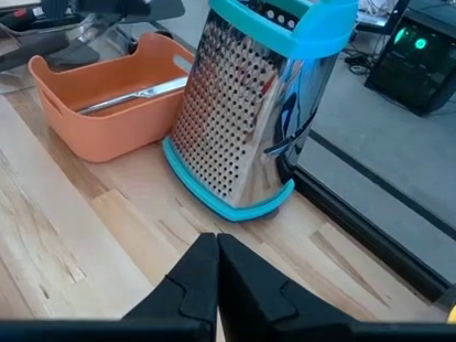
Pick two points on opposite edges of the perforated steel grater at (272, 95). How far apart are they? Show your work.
Real size ~ 12.6 cm
Opposite edges: (192, 70), (316, 110)
Apparent size = sqrt((316 - 192)**2 + (110 - 70)**2) = 130 px
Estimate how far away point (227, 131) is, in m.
0.350
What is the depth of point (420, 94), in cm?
241.7
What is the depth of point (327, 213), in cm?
43.2
